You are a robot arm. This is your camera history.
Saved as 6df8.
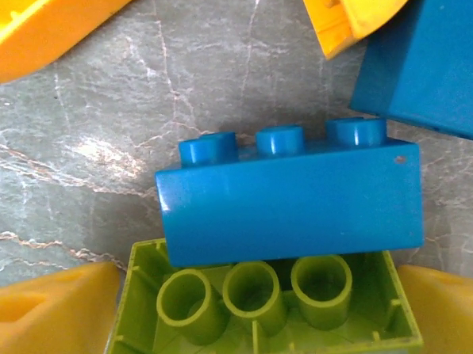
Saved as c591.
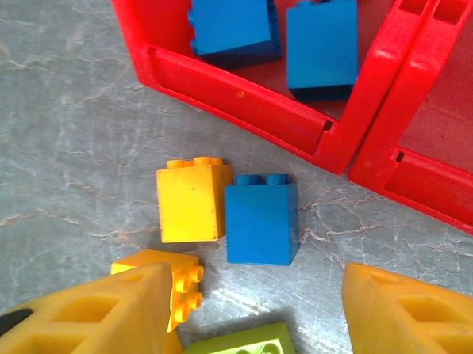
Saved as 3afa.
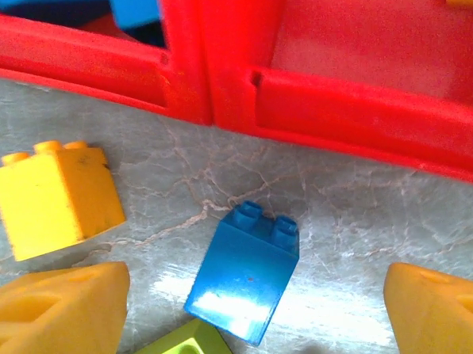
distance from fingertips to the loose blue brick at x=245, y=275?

1.8 cm

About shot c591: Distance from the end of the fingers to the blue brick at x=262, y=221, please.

5.6 cm

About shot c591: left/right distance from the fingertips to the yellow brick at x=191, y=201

left: 3.4 cm

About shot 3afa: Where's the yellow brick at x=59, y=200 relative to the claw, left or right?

left

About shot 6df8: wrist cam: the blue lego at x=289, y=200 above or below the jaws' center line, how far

up: 4.2 cm

